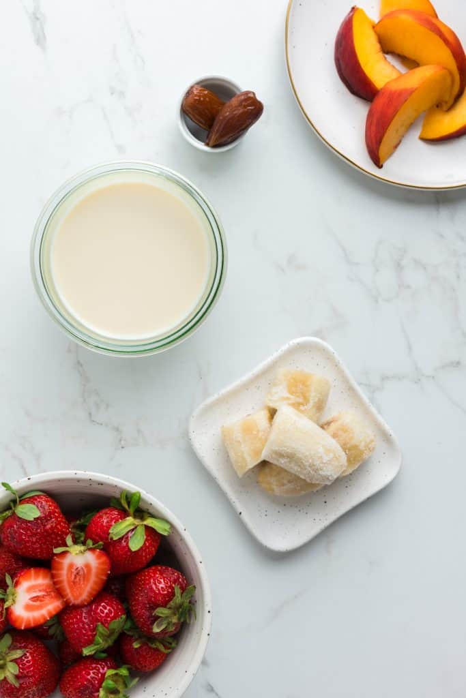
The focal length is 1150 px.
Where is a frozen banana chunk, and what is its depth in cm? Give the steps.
Pixel: (303, 448)
Endpoints: (271, 424), (339, 474)
Apparent size = sqrt((339 - 271)**2 + (474 - 424)**2) = 84 px
Physical size ~ 4.7 cm
Depth = focal length * physical size / apparent size = 1150 * 4.7 / 84 = 64.3 cm
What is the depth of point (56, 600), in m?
0.583
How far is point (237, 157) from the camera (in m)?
0.685
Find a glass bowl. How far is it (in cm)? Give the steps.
Pixel: (73, 321)
Endpoints: (31, 265), (226, 260)
Apparent size = sqrt((226 - 31)**2 + (265 - 260)**2) = 195 px
Physical size ~ 10.9 cm
Depth = focal length * physical size / apparent size = 1150 * 10.9 / 195 = 64.3 cm
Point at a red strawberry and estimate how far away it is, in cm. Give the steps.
Pixel: (127, 533)
Endpoints: (112, 499), (144, 566)
Apparent size = sqrt((144 - 112)**2 + (566 - 499)**2) = 74 px
Physical size ~ 3.8 cm
Depth = focal length * physical size / apparent size = 1150 * 3.8 / 74 = 59.1 cm
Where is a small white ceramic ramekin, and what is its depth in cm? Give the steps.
Pixel: (196, 129)
Endpoints: (196, 147), (220, 76)
Apparent size = sqrt((220 - 196)**2 + (147 - 76)**2) = 75 px
Physical size ~ 4.4 cm
Depth = focal length * physical size / apparent size = 1150 * 4.4 / 75 = 67.5 cm
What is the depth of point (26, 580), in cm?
58.2
